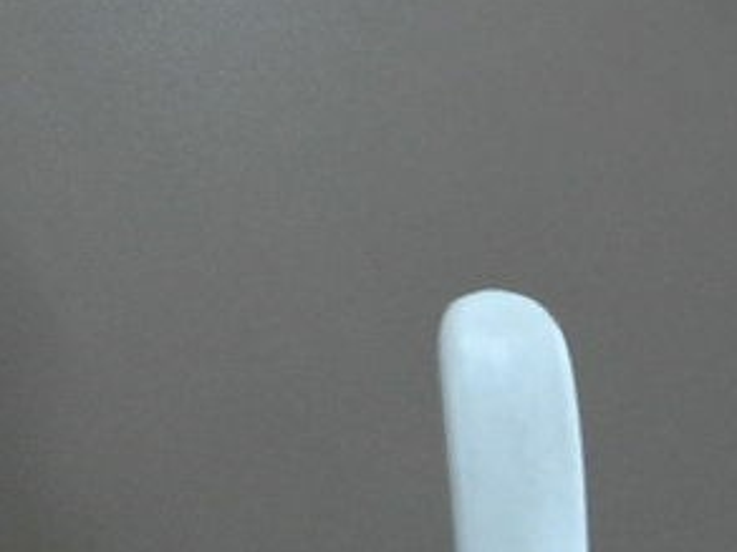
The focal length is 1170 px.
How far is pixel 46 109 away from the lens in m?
0.270

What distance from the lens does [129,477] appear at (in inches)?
9.93

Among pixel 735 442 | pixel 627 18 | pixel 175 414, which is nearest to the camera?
pixel 175 414

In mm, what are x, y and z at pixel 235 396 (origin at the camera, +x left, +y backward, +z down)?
(29, -261, 26)

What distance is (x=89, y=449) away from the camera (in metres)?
0.252

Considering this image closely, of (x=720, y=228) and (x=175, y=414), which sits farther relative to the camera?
(x=720, y=228)

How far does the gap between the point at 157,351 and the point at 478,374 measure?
5.34 inches

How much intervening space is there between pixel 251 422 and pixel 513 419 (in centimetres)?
13.1

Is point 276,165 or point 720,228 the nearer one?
point 276,165

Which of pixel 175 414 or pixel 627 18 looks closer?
pixel 175 414

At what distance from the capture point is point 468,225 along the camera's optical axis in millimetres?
283

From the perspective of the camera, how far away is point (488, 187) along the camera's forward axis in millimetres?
287

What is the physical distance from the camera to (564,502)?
0.138 m

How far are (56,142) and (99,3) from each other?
3.7 centimetres

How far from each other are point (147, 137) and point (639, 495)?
140mm

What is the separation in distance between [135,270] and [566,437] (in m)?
0.148

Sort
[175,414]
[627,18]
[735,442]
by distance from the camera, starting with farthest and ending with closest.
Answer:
[627,18] > [735,442] > [175,414]

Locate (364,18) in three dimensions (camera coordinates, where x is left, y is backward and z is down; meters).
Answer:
(0.001, -0.293, -0.065)

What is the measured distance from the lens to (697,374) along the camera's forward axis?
285 millimetres

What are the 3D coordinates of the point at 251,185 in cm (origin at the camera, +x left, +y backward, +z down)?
(2.7, -27.5, -2.1)

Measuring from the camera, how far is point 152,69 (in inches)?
10.92

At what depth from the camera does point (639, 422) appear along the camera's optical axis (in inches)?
10.97

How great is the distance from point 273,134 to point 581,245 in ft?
0.263
